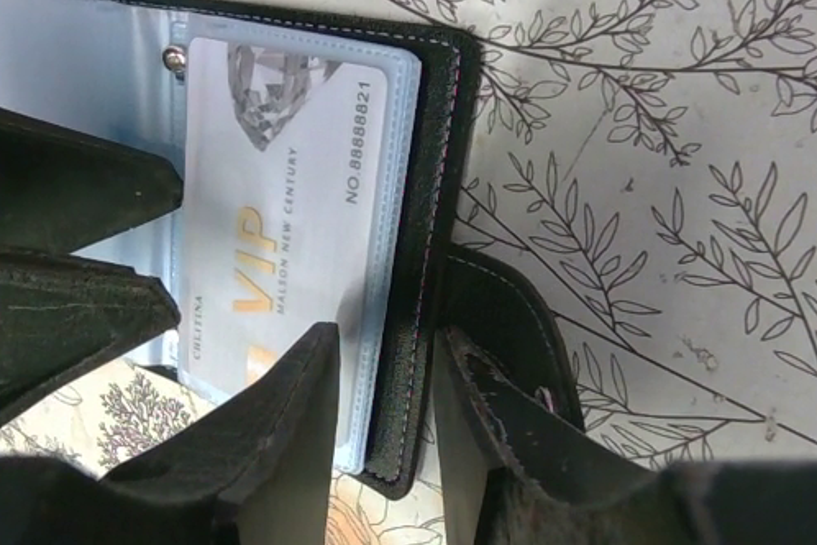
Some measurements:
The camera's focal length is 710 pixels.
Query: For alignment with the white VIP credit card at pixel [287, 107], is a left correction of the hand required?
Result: Yes.
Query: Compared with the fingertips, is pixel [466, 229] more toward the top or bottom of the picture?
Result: Top.
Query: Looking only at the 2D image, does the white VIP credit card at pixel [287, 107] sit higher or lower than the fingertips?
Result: Higher.
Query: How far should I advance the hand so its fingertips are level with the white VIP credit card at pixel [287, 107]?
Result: 0.04 meters.
